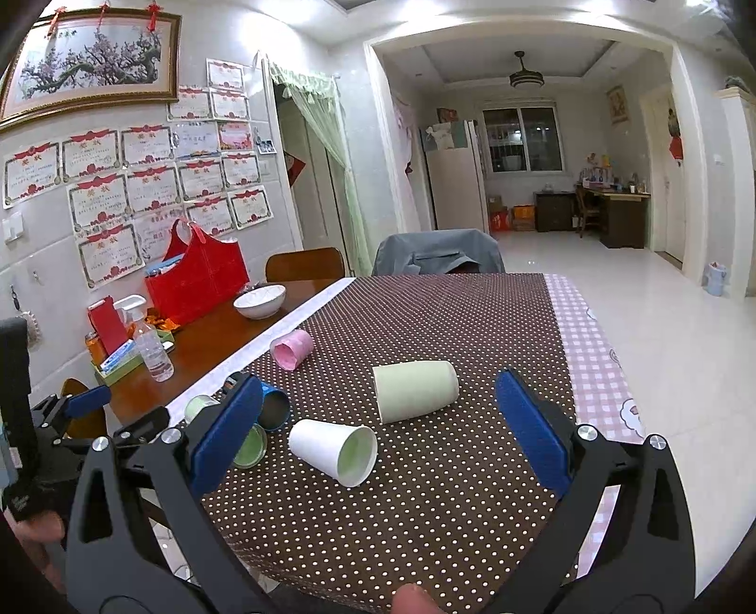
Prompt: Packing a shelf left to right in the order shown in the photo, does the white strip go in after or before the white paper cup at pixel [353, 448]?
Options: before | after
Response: before

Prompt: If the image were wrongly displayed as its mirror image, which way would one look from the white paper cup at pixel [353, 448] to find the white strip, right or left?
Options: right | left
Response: right

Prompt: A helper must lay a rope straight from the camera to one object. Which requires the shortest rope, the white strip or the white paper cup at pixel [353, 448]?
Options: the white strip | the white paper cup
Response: the white paper cup

